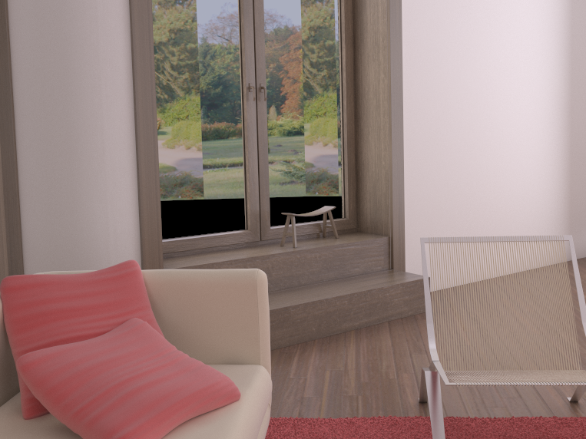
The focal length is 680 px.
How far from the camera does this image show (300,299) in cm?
417

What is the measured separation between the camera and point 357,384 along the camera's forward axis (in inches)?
134

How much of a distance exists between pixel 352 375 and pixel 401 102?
2216 millimetres

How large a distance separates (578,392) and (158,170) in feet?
8.03

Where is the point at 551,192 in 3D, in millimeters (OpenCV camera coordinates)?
(2347, -247, 6098)

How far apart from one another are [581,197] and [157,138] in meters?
4.34

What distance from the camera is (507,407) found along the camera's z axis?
3.05 metres

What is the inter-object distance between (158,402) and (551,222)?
5.08 m

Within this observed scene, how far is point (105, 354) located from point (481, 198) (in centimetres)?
413

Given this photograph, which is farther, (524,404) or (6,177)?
(6,177)

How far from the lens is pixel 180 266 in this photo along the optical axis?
408 cm

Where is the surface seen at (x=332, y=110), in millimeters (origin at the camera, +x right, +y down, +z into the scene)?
(293, -813, 5060)

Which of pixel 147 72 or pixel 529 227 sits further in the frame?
pixel 529 227

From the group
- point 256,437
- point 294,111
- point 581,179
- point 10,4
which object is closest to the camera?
point 256,437

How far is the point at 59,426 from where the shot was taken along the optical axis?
77.0 inches

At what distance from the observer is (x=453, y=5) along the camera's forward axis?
519 cm

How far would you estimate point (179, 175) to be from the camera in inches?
173

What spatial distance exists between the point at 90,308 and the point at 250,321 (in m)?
0.56

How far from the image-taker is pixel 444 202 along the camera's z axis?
5301 mm

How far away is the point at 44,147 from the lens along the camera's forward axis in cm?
376

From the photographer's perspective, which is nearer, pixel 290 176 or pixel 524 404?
pixel 524 404

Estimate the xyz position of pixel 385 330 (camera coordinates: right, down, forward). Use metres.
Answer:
(0.58, 0.70, 4.31)

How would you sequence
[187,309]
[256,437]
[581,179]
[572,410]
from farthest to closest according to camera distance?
[581,179] > [572,410] > [187,309] > [256,437]
